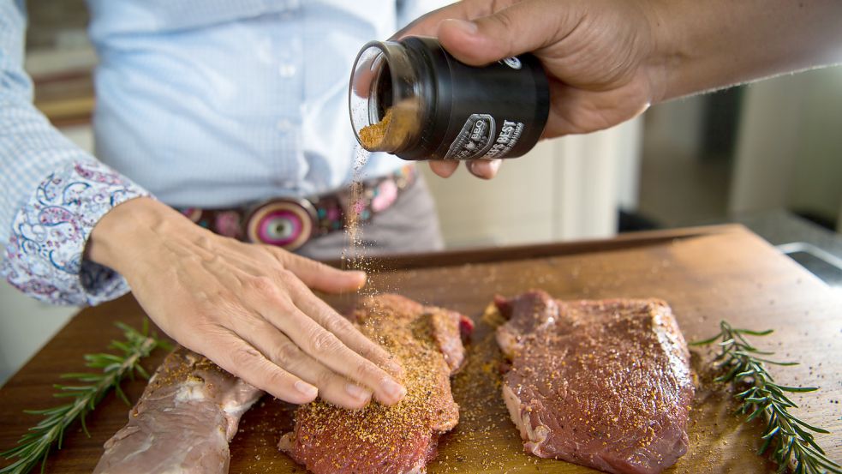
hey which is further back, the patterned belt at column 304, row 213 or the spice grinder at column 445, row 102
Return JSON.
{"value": "patterned belt"}
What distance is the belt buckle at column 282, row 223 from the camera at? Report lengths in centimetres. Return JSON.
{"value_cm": 74}
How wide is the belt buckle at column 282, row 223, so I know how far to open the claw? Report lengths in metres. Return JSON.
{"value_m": 0.06}
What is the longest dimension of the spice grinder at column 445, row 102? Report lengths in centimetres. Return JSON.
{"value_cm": 13}
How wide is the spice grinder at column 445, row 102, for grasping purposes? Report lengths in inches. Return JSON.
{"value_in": 3}
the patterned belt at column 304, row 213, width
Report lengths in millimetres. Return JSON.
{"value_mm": 37}
